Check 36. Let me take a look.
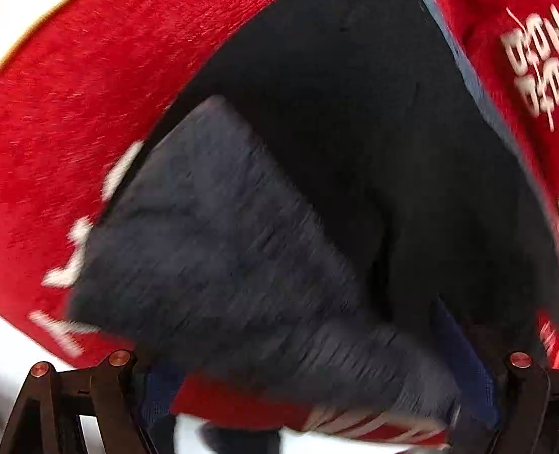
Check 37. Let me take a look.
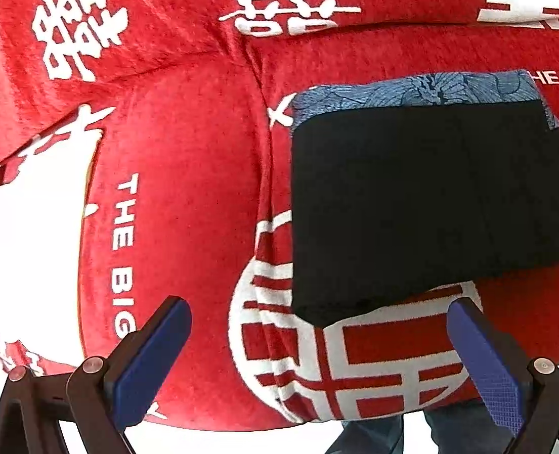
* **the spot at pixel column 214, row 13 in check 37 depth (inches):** 14.1
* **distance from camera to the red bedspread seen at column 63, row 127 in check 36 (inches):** 3.6
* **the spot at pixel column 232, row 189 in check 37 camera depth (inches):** 14.6
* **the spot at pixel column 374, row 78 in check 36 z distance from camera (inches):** 6.6
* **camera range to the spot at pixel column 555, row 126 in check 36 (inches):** 12.9
